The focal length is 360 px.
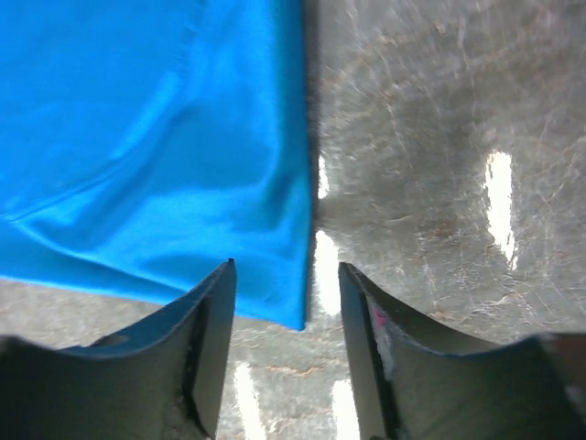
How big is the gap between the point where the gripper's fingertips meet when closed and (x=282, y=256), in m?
0.038

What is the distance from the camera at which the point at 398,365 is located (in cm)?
6.8

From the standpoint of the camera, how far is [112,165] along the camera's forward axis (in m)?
0.220

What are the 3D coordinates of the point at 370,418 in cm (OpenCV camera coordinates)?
(2.1, 5.1, 9.3)

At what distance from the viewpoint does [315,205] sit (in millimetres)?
179

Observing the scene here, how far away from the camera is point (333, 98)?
0.162m

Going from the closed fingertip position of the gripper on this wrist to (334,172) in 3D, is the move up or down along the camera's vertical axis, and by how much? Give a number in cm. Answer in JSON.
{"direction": "up", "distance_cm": 4.4}

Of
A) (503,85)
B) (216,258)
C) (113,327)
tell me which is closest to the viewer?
(503,85)

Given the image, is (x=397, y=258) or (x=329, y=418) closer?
(x=397, y=258)

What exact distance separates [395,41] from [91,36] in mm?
169

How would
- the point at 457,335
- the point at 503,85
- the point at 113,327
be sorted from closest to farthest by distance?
the point at 457,335, the point at 503,85, the point at 113,327

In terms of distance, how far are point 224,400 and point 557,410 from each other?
0.810 ft

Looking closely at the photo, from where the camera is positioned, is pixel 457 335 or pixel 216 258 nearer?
pixel 457 335

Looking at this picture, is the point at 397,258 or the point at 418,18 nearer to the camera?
the point at 418,18

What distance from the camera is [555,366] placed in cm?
3.3

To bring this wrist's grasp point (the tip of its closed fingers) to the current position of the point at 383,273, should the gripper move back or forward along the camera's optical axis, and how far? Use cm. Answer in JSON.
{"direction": "forward", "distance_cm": 2.7}

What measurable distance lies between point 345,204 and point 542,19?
10.2cm

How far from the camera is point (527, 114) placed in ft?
0.445

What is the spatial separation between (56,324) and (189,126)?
0.230 metres

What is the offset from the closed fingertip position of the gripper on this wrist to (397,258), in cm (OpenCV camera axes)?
(5.3, -0.3, 2.2)

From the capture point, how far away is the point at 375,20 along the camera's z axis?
0.482ft

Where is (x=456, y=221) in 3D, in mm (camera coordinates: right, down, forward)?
(72, 0, 156)

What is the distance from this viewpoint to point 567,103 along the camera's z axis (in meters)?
0.130

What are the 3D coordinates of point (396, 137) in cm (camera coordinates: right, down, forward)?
(4.6, -3.6, 15.6)

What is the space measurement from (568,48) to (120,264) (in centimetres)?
23.8

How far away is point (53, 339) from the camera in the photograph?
0.309 meters

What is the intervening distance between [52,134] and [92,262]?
8.9cm
